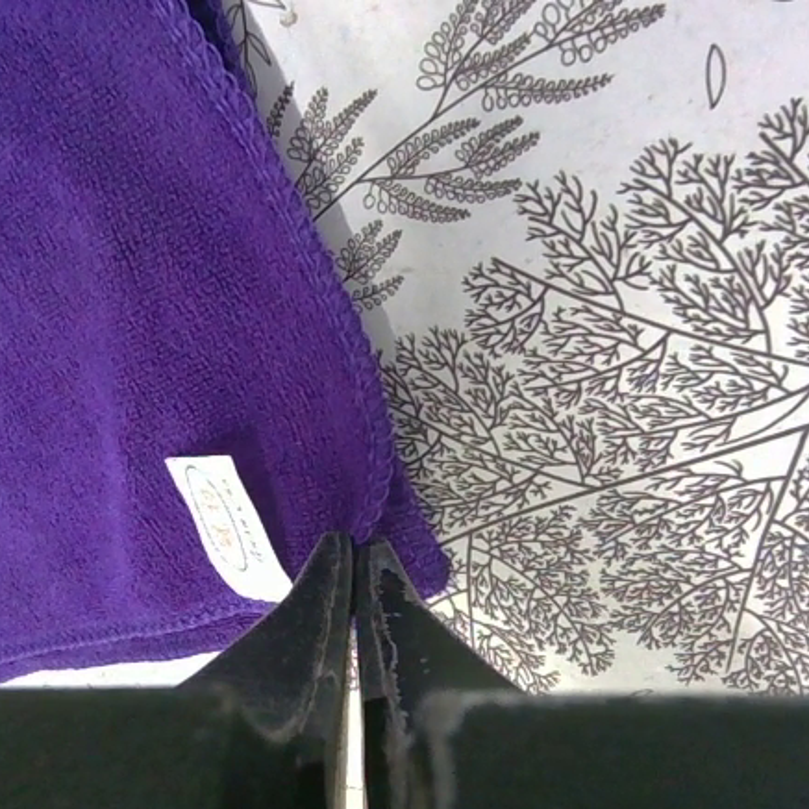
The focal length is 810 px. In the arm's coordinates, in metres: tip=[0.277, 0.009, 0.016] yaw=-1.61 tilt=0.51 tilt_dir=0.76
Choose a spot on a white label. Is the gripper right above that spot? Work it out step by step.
White label: pixel (208, 482)
Going straight down, the gripper lands at: (373, 521)
Gap right in the picture ≈ -0.035 m
Gap up in the picture ≈ 0.002 m
Picture right, in the arm's axes = (cos(yaw), sin(yaw)) = (cos(-1.61), sin(-1.61)) = (-0.039, -0.999)
Picture up, in the arm's axes = (-sin(yaw), cos(yaw)) = (0.999, -0.039)
Move = gap right · picture right + gap up · picture up = -0.035 · (-0.039, -0.999) + 0.002 · (0.999, -0.039) = (0.003, 0.035) m
New position = tip + move = (0.277, 0.009) + (0.003, 0.035) = (0.280, 0.044) m
Distance to move = √(0.003² + 0.035²) = 0.035 m
Lined up (within 0.02 m)? 0.035 ≥ 0.02, so no
